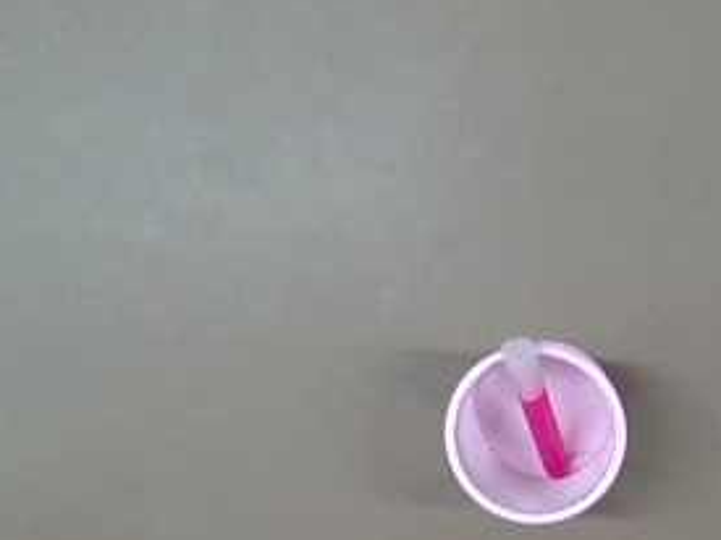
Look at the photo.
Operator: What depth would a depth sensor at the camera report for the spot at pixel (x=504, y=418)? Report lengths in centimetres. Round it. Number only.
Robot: 59
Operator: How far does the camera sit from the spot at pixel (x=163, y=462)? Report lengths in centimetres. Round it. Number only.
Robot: 64
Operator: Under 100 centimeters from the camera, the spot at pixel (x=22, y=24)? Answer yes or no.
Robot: yes
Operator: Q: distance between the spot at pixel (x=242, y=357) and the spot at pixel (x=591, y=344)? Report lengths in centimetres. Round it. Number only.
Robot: 21
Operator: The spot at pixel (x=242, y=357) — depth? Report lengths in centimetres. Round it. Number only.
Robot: 63
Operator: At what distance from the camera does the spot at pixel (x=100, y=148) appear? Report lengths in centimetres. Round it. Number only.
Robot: 65
